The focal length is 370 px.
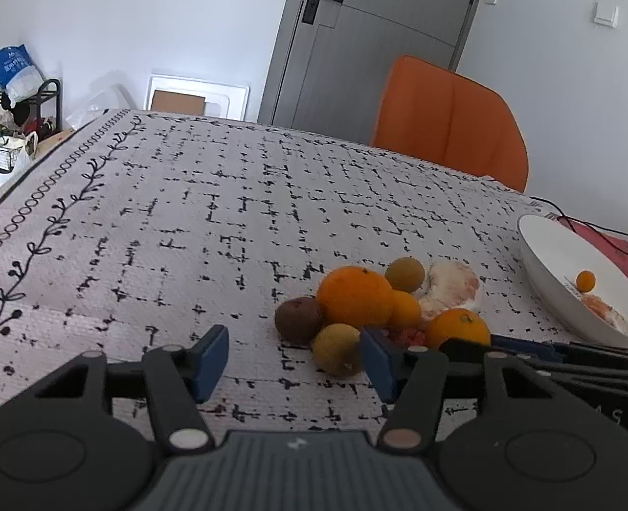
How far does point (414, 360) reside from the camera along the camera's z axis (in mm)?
101

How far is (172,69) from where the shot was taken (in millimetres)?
1391

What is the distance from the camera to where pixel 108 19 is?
117.5 cm

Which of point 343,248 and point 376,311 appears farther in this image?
point 343,248

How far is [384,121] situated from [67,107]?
5.168 feet

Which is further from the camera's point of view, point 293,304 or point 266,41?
point 266,41

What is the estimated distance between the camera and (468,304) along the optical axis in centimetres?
22.9

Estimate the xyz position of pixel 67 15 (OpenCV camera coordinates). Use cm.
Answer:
(-111.7, -109.8, 109.9)

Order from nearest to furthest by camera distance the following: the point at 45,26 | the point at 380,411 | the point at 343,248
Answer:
the point at 380,411 < the point at 343,248 < the point at 45,26

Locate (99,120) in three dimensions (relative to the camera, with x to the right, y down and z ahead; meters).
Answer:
(-0.253, -0.159, 0.355)

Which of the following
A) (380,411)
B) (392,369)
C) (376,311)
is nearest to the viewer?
(392,369)

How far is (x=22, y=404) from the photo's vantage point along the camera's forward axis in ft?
0.179

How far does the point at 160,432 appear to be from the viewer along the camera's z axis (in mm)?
60

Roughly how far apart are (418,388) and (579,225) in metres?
0.737

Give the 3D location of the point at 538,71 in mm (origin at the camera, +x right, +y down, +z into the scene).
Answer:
(856, -681, 1047)

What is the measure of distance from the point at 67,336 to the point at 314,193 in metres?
0.241

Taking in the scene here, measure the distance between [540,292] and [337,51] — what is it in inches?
59.46

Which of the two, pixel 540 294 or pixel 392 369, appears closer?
pixel 392 369

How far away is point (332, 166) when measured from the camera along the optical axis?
1.296 feet

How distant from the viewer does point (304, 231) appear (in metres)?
0.266

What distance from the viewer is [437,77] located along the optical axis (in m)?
0.736

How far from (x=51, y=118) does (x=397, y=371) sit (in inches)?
75.24

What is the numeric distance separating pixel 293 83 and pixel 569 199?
4.051 ft
